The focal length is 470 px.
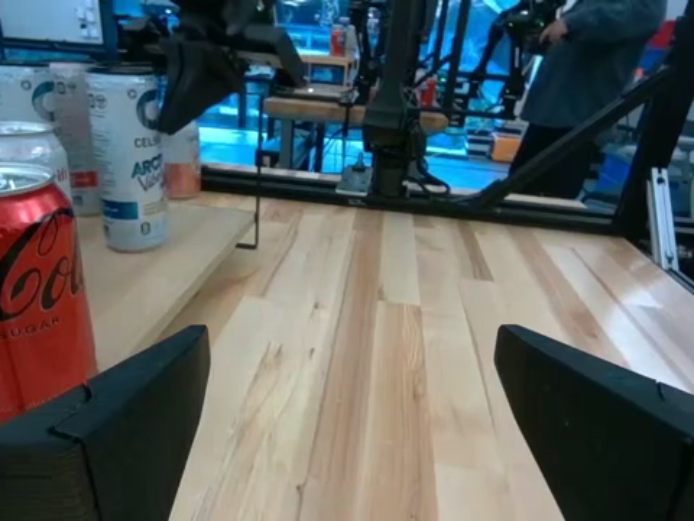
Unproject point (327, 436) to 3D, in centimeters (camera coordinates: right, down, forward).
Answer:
(-1.4, 11.6, 30.7)

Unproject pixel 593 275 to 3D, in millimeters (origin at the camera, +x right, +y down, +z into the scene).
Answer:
(303, 19, 601)

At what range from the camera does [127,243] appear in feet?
1.374

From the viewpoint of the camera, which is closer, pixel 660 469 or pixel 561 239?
pixel 660 469

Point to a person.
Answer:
(581, 60)

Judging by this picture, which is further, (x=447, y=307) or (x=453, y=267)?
(x=453, y=267)

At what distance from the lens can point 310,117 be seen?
2.186 metres

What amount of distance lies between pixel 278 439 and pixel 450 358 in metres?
0.172

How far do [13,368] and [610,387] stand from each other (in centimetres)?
23.0

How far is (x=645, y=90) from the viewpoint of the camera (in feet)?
2.237

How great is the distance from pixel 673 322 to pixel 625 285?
80 millimetres

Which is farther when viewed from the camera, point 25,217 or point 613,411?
point 25,217

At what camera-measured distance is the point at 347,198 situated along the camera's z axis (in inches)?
30.15

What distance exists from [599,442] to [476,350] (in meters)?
0.355

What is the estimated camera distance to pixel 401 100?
68.9 centimetres

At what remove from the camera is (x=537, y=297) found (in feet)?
1.737

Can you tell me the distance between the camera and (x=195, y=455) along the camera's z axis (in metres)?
0.278

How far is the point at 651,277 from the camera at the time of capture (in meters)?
0.619
